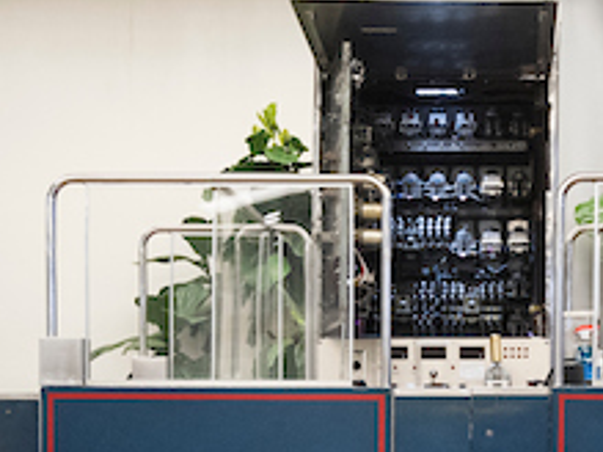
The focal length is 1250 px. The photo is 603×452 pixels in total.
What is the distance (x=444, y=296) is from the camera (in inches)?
292

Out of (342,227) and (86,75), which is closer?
(342,227)

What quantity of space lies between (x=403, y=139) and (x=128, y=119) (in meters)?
3.61

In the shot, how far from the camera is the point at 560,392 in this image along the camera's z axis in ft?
15.2

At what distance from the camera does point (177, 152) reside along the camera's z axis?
10441 mm

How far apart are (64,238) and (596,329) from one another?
6286 mm

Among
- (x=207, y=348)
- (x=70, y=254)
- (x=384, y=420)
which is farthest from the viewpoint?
(x=70, y=254)

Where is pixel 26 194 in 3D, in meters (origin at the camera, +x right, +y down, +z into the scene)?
(-2.21, -0.24, 10.44)

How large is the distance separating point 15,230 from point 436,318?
437 centimetres

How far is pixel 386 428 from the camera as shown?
185 inches

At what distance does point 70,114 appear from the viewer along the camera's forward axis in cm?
1050

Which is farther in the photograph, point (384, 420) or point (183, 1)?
point (183, 1)

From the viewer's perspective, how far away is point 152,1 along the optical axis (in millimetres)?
10521

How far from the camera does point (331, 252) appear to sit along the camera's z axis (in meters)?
6.52

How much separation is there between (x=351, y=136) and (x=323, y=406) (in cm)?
271

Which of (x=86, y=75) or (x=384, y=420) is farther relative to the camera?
(x=86, y=75)

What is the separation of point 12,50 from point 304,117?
244cm

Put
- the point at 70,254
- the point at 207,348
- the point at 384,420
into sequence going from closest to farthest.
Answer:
1. the point at 384,420
2. the point at 207,348
3. the point at 70,254

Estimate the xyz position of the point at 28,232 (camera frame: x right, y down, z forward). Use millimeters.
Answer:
(-2185, 69, 10392)

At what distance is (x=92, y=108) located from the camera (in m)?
10.5

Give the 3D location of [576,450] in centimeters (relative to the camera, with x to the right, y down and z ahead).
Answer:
(104, 85, 461)

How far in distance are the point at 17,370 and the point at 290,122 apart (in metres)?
2.95

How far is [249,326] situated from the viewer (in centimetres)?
582
